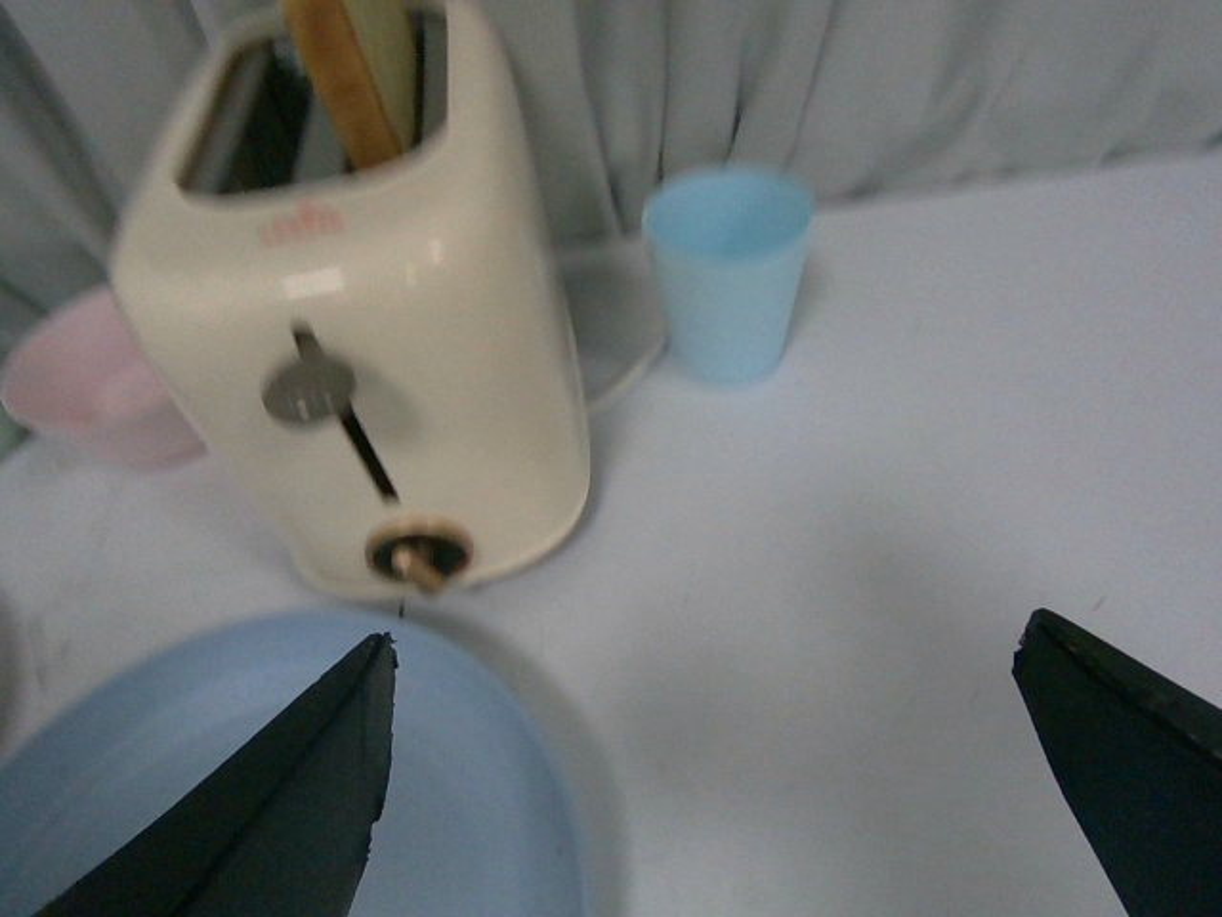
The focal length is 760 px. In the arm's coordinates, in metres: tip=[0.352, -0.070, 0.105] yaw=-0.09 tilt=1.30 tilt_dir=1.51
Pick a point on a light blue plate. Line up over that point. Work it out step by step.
Light blue plate: pixel (468, 805)
Spot straight below the gripper: below the picture
Gap right in the picture ≈ -0.080 m
Gap up in the picture ≈ 0.050 m
Picture right, in the arm's axes = (cos(yaw), sin(yaw)) = (cos(-0.09), sin(-0.09)) = (0.996, -0.090)
Picture up, in the arm's axes = (-sin(yaw), cos(yaw)) = (0.090, 0.996)
Move = gap right × picture right + gap up × picture up = -0.080 × (0.996, -0.090) + 0.050 × (0.090, 0.996) = (-0.075, 0.057) m
Target = tip + move = (0.352, -0.070) + (-0.075, 0.057) = (0.277, -0.013) m
Length of the move = √((-0.075)² + 0.057²) = 0.094 m
Already lined up (within 0.02 m)? 0.094 ≥ 0.02, so no
